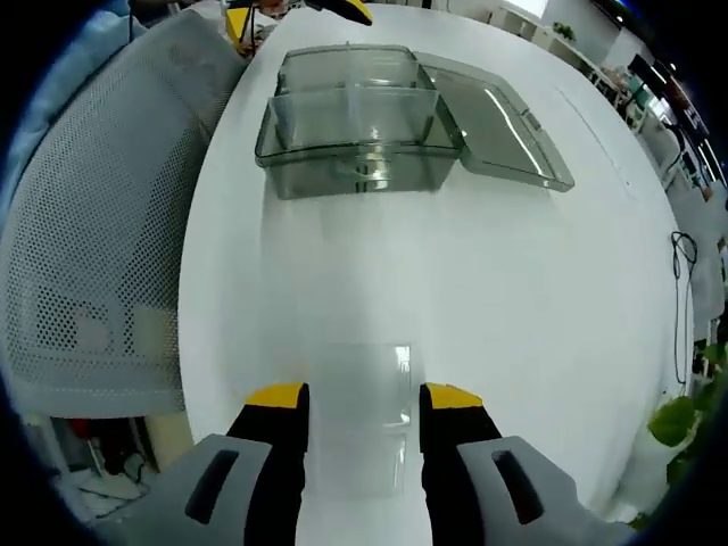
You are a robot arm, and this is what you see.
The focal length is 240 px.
> How far is the spot at (465, 243) from me, looking through this camera?
14.7 cm.
> Between the spot at (513, 124) and the spot at (304, 275), what's the distance?
21.6 cm.
> Are the camera and the spot at (304, 275) separated by more than 20 cm? True or false?
False.
